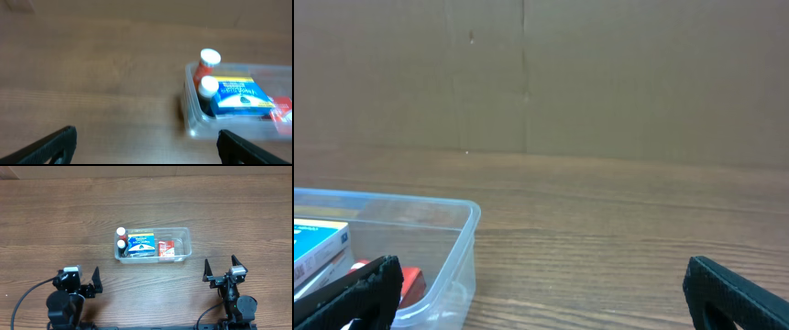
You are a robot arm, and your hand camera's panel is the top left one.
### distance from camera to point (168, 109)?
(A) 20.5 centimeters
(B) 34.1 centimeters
(B) 34.1 centimeters

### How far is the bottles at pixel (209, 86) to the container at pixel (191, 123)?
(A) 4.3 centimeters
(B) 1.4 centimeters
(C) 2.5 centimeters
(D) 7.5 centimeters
(D) 7.5 centimeters

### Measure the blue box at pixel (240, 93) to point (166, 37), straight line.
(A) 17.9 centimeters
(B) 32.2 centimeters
(B) 32.2 centimeters

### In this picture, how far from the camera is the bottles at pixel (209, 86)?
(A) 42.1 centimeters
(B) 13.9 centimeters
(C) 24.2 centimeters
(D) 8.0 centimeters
(C) 24.2 centimeters

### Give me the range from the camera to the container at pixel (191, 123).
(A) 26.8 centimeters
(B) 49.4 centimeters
(A) 26.8 centimeters

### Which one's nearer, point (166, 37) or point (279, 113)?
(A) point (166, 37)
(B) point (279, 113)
(B) point (279, 113)

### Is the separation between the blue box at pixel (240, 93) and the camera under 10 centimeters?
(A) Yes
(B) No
(B) No

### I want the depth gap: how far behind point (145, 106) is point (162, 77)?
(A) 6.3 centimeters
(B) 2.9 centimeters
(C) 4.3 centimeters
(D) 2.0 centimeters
(A) 6.3 centimeters

